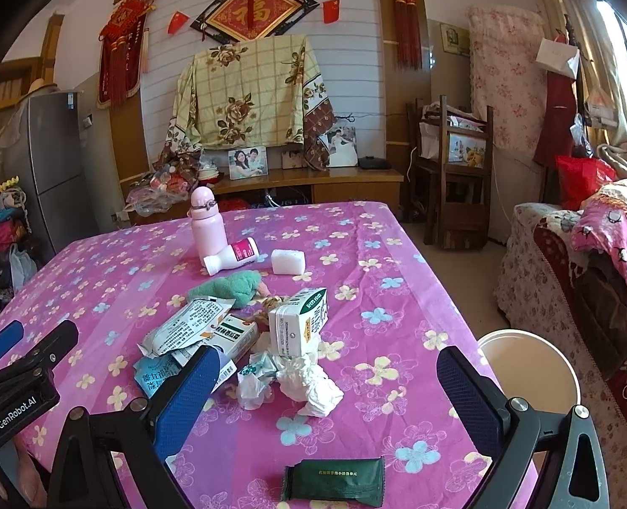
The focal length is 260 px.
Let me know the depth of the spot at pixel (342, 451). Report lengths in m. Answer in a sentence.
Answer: The range from the camera to the spot at pixel (342, 451) is 0.197 m.
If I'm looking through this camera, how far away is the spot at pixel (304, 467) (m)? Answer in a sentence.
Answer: From the viewpoint of this photo, the spot at pixel (304, 467) is 0.162 m away.
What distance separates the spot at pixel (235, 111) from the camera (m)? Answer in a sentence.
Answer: The spot at pixel (235, 111) is at a depth of 1.440 m.
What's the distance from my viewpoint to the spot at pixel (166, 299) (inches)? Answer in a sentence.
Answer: From the viewpoint of this photo, the spot at pixel (166, 299) is 17.3 in away.
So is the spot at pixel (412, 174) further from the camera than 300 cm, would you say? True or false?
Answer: false
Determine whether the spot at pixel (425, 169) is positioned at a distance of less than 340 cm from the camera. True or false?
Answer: true
